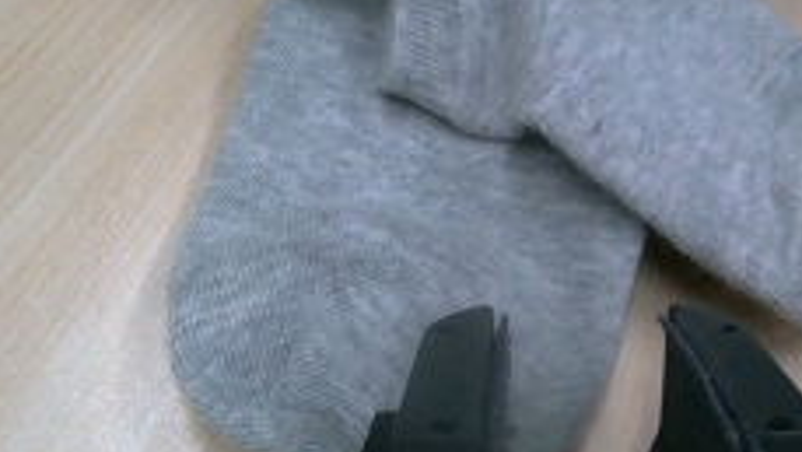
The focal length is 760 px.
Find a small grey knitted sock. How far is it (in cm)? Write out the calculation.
Position in the image: (379, 222)
Edge pixels: (218, 163), (623, 311)
Span in the image = √((623 - 218)² + (311 - 163)²) = 431 px
Actual span ≈ 6.8 cm
Distance = focal length · actual span / span in the image = 760 · 6.8 / 431 = 12.0 cm
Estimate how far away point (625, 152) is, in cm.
12.2
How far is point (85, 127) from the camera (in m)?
0.121
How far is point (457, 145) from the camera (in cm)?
12.6
